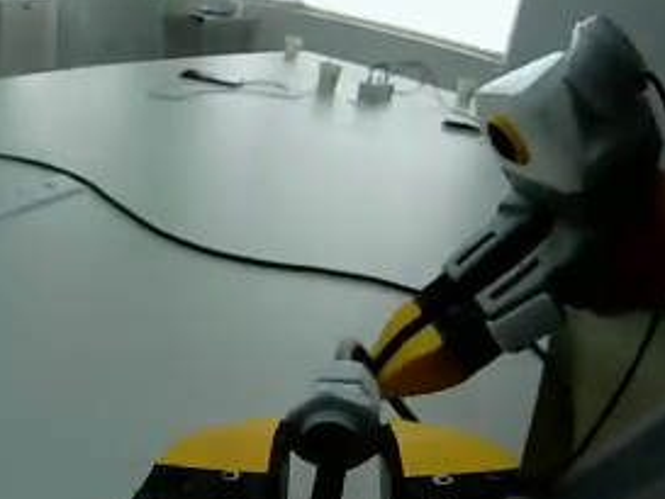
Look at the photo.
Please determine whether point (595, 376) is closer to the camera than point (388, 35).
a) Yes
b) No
a
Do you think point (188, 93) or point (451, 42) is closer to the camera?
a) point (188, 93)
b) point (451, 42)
a
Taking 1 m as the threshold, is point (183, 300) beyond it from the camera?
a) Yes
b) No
b
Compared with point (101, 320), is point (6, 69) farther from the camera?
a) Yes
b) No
a
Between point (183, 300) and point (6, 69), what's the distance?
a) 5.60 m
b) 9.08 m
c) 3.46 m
c
